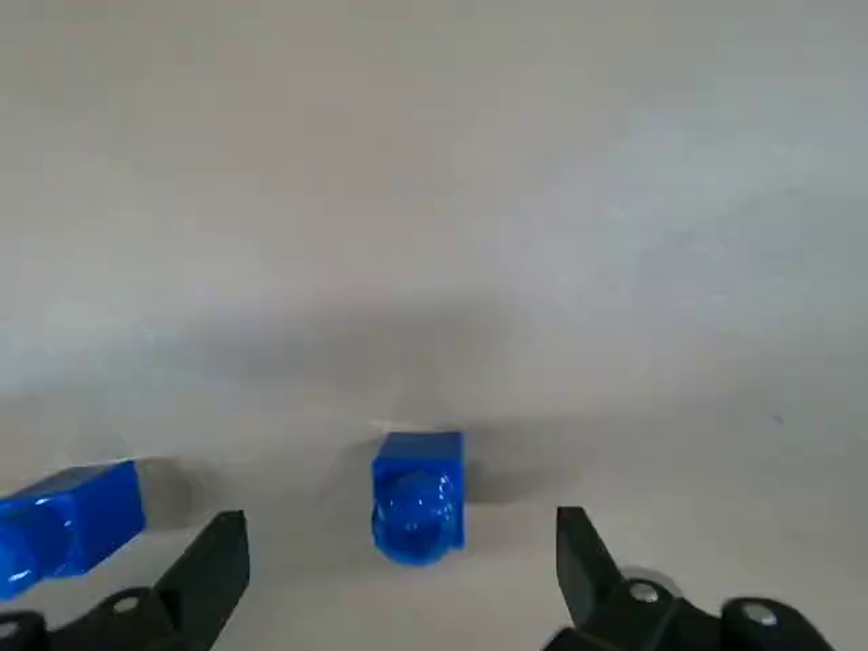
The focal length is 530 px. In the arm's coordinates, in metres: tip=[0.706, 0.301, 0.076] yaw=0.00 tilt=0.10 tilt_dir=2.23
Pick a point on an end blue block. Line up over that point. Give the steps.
End blue block: at (418, 492)
Where the gripper would land: (414, 487)
Error right in the image ≈ 0.001 m
Error up in the image ≈ -0.001 m
Image right, in the arm's axes = (cos(yaw), sin(yaw)) = (cos(0.00), sin(0.00)) = (1.000, 0.000)
Image up, in the arm's axes = (-sin(yaw), cos(yaw)) = (0.000, 1.000)
Move = error right * image right + error up * image up = 0.001 * (1.000, 0.000) + (-0.001) * (0.000, 1.000) = (0.001, -0.001) m
Target = tip + move = (0.706, 0.301) + (0.001, -0.001) = (0.707, 0.300) m
Distance to move = sqrt(0.001^2 + (-0.001)^2) = 0.001 m
Lined up before moving (within 0.02 m)? 0.001 < 0.02, so yes
